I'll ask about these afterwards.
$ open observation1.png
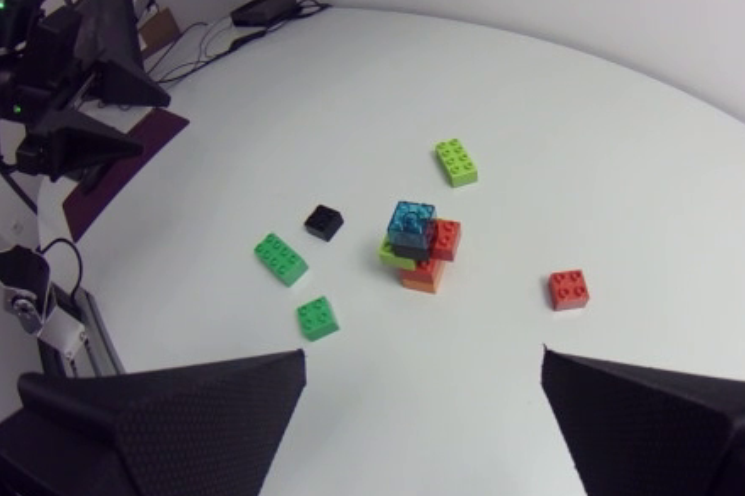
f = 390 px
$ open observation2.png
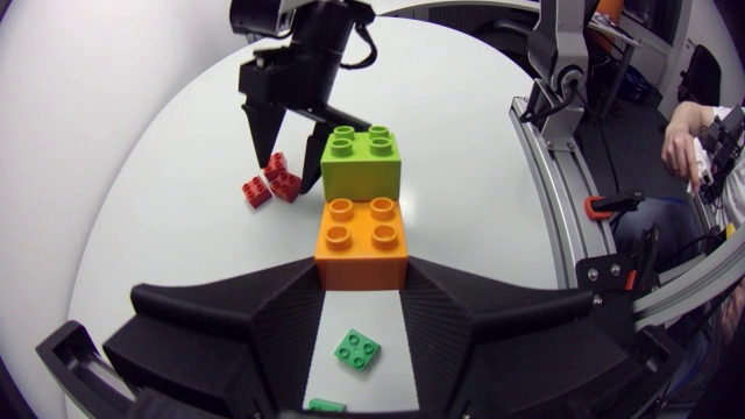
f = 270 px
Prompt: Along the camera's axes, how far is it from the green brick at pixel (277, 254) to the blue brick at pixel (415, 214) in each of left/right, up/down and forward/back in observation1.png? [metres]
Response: 0.155 m to the right, 0.030 m up, 0.093 m back.

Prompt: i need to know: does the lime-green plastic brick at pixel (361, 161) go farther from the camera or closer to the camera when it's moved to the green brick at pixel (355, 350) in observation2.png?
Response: Farther.

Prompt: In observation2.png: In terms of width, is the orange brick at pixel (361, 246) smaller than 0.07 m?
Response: Yes.

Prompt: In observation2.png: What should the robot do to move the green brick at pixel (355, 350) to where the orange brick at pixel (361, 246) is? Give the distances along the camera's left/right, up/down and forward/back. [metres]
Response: 0.004 m to the right, 0.127 m up, 0.117 m back.

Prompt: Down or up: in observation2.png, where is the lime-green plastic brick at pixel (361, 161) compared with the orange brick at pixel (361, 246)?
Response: Up.

